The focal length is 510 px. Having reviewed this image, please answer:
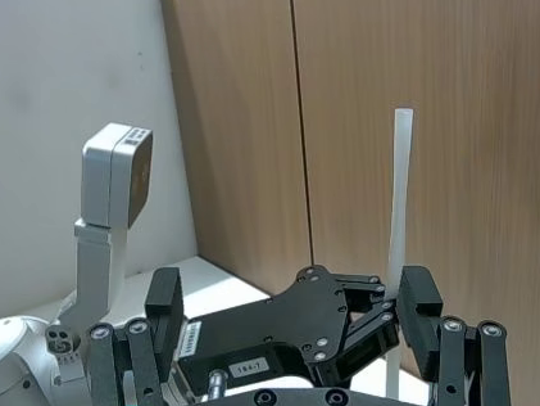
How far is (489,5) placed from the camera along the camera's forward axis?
1.289ft

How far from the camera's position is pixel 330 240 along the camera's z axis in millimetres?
629

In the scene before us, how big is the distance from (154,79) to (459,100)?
23.34 inches

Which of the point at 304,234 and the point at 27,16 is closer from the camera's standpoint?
the point at 304,234

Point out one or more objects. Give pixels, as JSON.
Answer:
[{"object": "straw", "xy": [402, 207]}]

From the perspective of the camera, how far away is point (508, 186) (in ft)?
1.357

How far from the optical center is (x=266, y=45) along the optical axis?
64.7 cm

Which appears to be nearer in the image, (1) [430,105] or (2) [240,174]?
(1) [430,105]

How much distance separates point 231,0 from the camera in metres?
0.689

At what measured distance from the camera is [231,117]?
763 millimetres

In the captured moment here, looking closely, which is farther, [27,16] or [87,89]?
[87,89]

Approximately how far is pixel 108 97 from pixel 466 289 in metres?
0.646

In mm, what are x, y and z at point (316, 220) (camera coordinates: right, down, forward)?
(58, 22, 643)

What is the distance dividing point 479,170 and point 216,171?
19.51 inches

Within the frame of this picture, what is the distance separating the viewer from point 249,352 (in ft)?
0.871

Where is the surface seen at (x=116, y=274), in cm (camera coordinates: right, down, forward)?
(-8.0, 3.7, 25.9)

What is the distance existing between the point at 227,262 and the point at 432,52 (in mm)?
558

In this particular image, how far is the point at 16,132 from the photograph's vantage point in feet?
2.575
